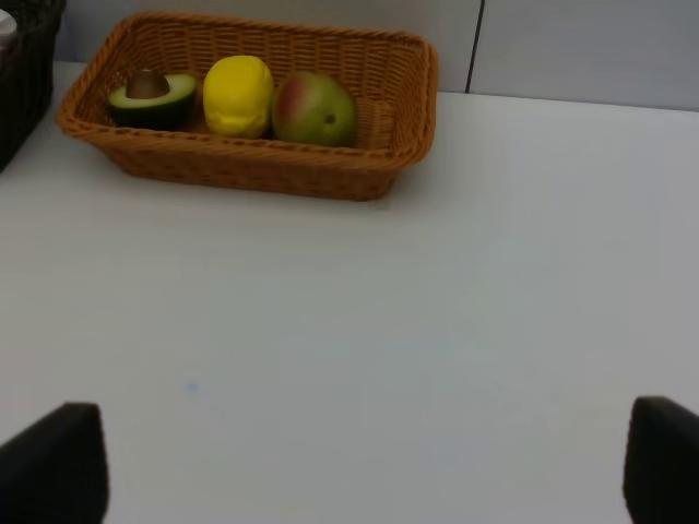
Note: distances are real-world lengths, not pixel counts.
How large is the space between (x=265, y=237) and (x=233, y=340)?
0.329ft

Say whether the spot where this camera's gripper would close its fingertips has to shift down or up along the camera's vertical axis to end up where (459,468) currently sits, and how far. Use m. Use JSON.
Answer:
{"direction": "down", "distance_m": 0.083}

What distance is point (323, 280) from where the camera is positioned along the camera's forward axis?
1.550 feet

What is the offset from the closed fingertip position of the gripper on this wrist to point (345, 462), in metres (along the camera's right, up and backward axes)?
(-0.005, -0.080, -0.253)

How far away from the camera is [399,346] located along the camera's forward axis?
43.1 centimetres

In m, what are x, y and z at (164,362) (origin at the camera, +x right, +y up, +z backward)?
(-0.116, -0.061, -0.420)

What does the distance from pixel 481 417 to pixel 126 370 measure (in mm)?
221

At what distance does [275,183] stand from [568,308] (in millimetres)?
239

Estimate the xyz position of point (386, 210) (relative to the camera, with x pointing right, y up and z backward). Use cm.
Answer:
(3.1, 4.5, -52.8)

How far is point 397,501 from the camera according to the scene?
0.357 m

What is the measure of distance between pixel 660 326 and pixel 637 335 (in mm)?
19

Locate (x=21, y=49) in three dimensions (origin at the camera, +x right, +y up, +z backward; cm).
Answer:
(-25.4, 16.9, -51.8)

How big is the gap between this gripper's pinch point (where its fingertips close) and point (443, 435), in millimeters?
280

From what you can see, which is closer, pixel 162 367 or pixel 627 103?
pixel 162 367

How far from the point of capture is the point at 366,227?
1.683 feet

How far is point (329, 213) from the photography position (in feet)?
1.718

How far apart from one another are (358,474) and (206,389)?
0.108m

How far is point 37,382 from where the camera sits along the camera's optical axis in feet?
1.338

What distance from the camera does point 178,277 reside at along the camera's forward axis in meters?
0.472

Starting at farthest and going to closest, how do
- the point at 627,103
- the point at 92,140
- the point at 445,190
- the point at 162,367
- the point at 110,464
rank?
the point at 627,103 > the point at 445,190 > the point at 92,140 > the point at 162,367 > the point at 110,464

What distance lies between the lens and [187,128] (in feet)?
1.872

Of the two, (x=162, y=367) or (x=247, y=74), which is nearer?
(x=162, y=367)

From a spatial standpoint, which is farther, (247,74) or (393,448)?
(247,74)

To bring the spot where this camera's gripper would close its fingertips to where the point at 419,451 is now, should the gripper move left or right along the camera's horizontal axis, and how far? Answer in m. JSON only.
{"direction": "right", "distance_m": 0.037}

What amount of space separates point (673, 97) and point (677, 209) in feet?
0.508

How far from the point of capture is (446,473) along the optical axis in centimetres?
37.0

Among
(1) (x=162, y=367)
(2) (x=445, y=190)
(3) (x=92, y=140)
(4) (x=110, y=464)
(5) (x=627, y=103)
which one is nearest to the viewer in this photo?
(4) (x=110, y=464)
